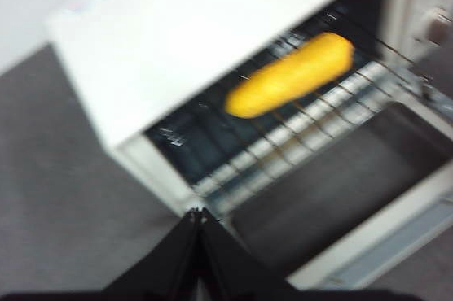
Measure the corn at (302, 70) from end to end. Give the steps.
Physical size ≈ 13.2 cm
Edge pixels: (228, 113), (351, 43)
Apparent size = sqrt((351 - 228)^2 + (113 - 43)^2) = 142 px
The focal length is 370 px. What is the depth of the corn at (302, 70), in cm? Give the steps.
Depth = focal length * physical size / apparent size = 370 * 13.2 / 142 = 34.4 cm
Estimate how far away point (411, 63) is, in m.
0.435
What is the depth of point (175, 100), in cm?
28.2
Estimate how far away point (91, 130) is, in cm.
58.9
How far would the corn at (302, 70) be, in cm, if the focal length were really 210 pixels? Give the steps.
Depth = focal length * physical size / apparent size = 210 * 13.2 / 142 = 19.5 cm
